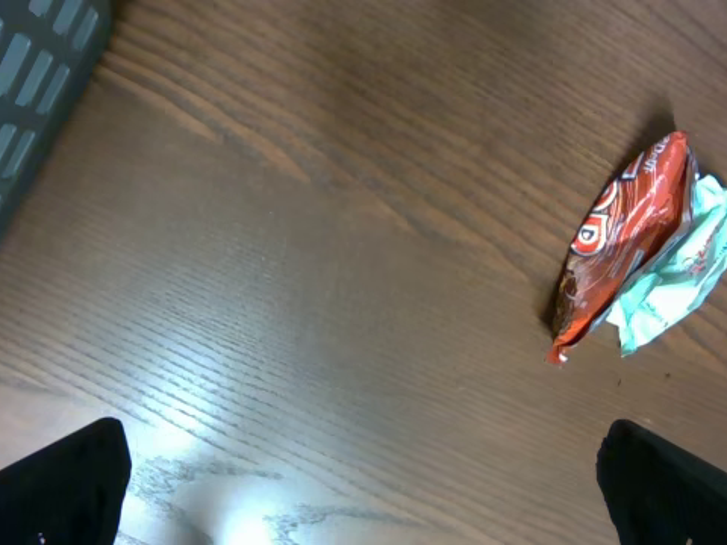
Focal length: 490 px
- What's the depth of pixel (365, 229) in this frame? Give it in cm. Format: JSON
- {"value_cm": 31.8}
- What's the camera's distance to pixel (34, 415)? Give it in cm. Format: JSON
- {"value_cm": 30.3}
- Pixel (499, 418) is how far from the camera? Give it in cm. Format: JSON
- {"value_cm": 34.0}
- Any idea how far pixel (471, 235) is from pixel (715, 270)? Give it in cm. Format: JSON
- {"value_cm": 15.2}
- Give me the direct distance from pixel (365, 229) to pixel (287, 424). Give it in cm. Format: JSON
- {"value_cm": 13.8}
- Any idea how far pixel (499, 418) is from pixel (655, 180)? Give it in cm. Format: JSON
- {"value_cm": 18.4}
